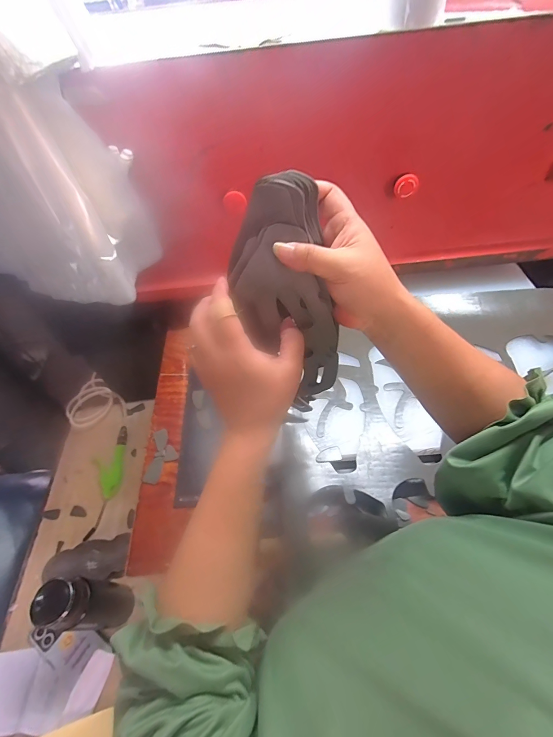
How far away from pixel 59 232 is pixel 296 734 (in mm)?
503

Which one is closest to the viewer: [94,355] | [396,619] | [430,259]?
[396,619]

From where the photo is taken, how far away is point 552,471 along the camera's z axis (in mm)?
254

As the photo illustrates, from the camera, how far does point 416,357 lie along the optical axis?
0.300 meters

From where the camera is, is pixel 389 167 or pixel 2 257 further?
pixel 389 167

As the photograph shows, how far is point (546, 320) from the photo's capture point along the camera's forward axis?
2.096 ft

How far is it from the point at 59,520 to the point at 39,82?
839 mm

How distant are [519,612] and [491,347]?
20.93 inches

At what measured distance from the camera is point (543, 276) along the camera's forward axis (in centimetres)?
73.3

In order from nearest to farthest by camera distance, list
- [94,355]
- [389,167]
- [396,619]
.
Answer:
1. [396,619]
2. [389,167]
3. [94,355]

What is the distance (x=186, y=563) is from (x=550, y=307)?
0.782 m

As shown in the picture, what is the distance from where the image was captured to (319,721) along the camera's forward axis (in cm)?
20.3

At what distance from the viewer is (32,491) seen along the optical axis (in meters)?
1.086

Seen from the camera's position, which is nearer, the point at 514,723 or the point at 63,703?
the point at 514,723

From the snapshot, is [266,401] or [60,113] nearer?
[266,401]

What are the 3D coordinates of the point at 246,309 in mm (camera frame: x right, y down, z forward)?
(-27, -52, 292)

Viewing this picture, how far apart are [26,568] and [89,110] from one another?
890 millimetres

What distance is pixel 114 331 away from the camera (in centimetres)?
85.9

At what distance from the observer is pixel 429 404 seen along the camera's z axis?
0.335 meters

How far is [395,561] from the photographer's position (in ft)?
0.965

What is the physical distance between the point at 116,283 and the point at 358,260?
358 mm

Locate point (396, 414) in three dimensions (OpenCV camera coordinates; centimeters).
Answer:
(20.3, 7.9, 56.0)

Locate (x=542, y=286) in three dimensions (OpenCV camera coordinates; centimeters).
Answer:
(59.4, -18.4, 73.5)
